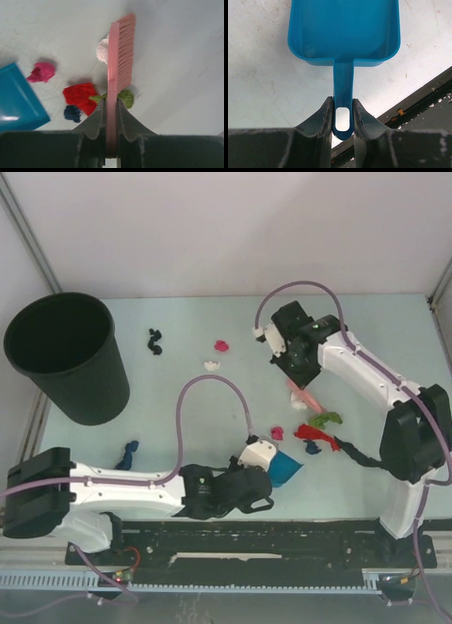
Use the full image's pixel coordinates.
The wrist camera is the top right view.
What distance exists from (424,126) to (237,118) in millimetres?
260

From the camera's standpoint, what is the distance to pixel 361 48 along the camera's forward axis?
6.27 inches

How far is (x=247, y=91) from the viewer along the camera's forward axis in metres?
0.207

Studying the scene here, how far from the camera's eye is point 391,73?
0.201 meters

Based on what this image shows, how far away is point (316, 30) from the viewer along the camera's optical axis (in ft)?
0.529

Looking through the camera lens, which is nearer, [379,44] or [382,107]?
[379,44]

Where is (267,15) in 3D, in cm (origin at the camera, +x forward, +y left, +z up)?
(19.7, 9.4, 8.8)

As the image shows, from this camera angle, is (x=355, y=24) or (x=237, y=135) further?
(x=355, y=24)

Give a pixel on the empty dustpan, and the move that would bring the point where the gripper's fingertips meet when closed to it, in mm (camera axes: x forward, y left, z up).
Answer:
(344, 32), offset (12, 0, 74)

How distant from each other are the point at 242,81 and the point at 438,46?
26.8cm

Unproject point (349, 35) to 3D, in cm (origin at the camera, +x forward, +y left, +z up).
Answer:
(16.1, -1.0, 5.2)

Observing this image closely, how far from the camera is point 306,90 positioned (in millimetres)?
205

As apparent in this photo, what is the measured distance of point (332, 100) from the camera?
0.136 meters

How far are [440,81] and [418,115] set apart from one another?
0.057 meters

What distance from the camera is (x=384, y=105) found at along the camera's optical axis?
0.675ft

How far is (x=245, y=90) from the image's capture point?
20.7cm

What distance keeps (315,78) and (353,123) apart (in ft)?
0.329

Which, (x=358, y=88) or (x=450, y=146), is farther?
(x=358, y=88)
